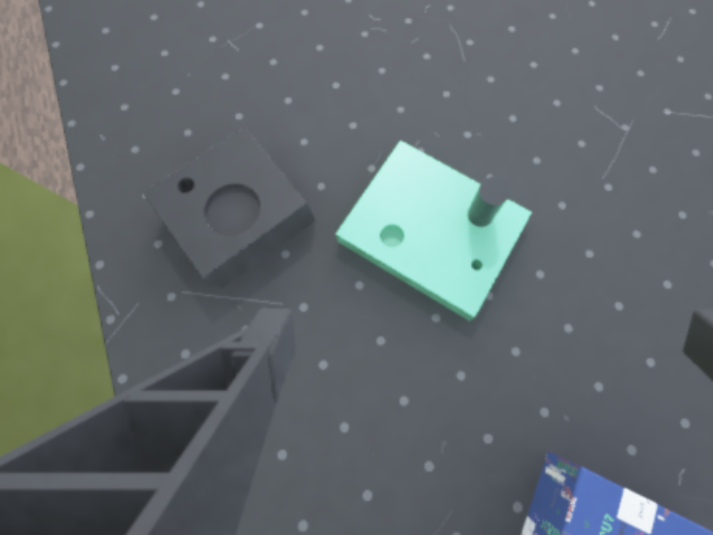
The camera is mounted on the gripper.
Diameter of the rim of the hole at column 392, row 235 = 16 mm
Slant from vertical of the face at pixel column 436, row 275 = 90°
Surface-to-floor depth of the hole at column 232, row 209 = 5 mm
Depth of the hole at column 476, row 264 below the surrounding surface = 14 mm
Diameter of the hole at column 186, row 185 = 11 mm
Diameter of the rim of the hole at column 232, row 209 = 34 mm
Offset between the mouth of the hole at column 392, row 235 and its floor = 9 mm
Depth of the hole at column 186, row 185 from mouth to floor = 8 mm
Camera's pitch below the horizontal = 76°
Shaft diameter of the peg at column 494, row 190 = 18 mm
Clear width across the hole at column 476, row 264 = 7 mm
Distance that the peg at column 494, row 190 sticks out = 38 mm
